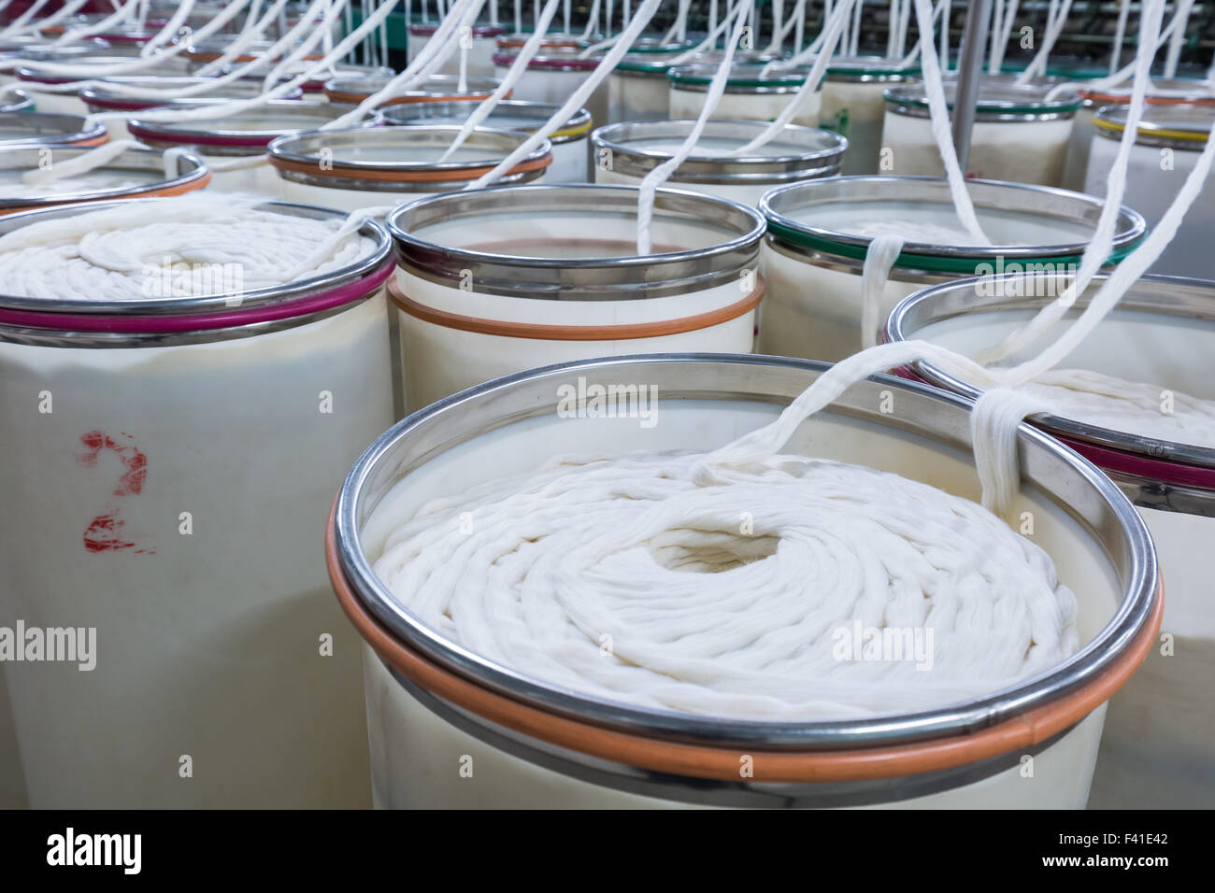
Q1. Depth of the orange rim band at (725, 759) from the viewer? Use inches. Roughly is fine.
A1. 36 in.

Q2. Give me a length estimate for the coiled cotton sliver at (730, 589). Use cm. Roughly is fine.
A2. 54 cm.

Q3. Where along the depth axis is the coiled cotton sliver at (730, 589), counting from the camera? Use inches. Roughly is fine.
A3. 47 in.

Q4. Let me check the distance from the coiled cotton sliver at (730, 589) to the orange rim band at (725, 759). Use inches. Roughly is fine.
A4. 11 in.

